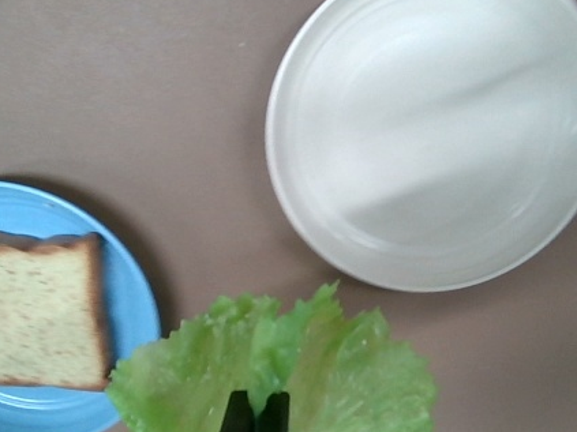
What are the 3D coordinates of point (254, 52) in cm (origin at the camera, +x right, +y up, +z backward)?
(-2.0, 9.9, -32.1)

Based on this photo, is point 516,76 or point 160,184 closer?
point 516,76

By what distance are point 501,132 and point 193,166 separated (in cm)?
19.5

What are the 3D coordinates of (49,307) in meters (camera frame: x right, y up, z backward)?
(-0.158, -0.060, -0.348)

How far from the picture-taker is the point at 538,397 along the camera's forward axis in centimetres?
38.9

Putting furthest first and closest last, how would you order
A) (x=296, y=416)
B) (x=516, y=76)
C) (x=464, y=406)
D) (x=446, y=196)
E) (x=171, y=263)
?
(x=464, y=406) → (x=171, y=263) → (x=446, y=196) → (x=516, y=76) → (x=296, y=416)

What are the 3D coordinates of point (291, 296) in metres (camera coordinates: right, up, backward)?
(0.002, -0.056, -0.369)

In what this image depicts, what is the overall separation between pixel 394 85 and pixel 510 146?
3.27 inches

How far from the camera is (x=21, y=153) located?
13.57 inches

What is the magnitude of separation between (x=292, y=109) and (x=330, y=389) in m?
0.19

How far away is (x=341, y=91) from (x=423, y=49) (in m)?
0.05

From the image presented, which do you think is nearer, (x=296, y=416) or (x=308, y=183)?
(x=296, y=416)

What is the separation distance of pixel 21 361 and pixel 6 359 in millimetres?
10

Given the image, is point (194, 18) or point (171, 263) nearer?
point (194, 18)

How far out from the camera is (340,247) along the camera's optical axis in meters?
0.34

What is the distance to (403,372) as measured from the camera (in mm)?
179

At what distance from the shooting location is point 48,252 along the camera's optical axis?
0.34 metres

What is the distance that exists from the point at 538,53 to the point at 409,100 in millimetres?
77

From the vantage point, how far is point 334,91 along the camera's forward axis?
318mm

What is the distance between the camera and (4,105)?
336mm

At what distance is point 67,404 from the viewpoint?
1.265 feet

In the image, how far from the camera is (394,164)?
33.2cm

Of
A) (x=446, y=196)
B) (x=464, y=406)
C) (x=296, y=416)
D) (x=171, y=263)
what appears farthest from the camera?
(x=464, y=406)
